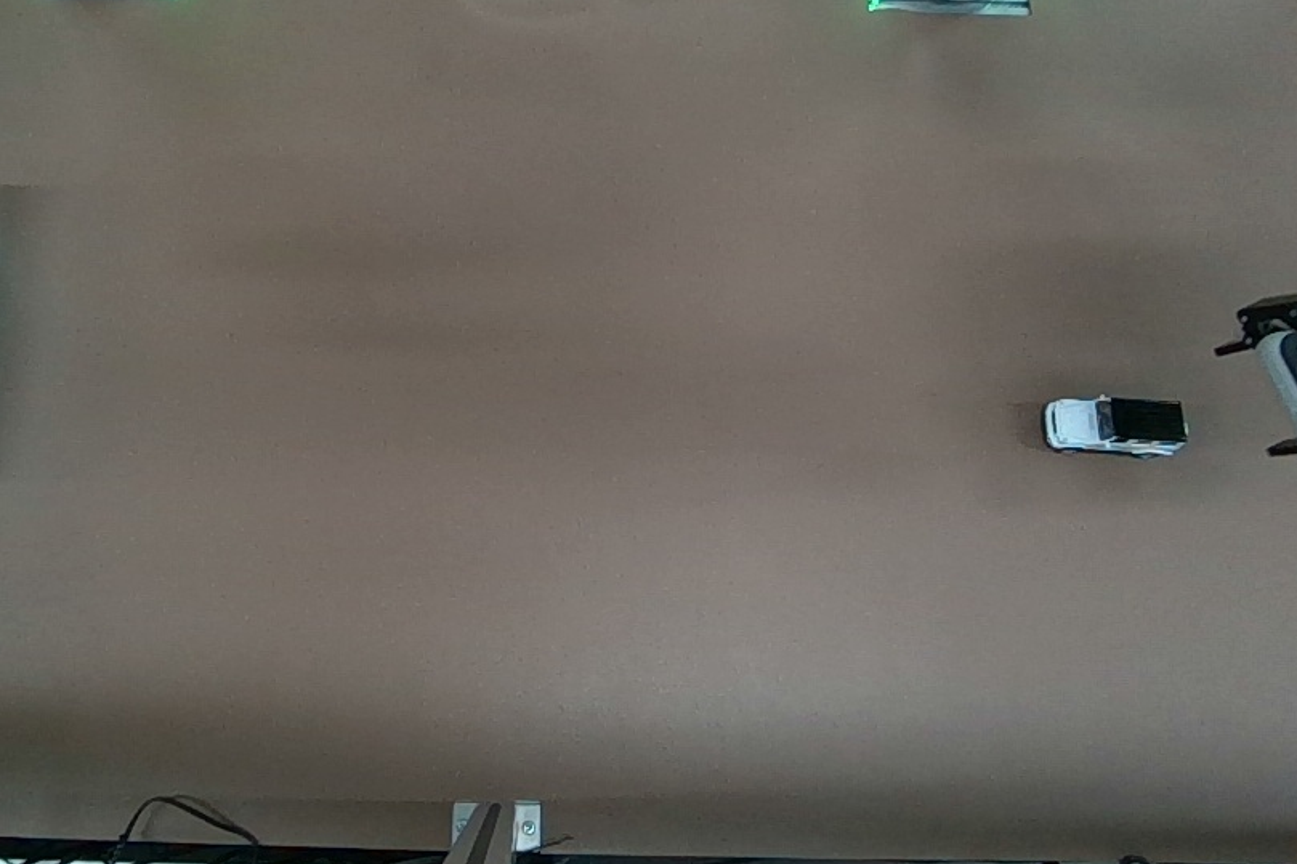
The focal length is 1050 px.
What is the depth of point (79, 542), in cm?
103.9
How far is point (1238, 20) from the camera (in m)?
1.24
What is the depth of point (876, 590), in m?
1.03
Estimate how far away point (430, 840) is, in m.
0.95
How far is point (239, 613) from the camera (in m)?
1.02
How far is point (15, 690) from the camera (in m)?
1.00
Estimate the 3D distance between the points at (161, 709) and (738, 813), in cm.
54.9
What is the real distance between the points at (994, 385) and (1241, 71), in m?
0.51
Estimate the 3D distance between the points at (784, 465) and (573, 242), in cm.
32.7
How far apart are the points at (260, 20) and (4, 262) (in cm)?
40.2
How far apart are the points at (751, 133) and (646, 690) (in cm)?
61.9
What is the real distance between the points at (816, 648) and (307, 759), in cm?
49.6
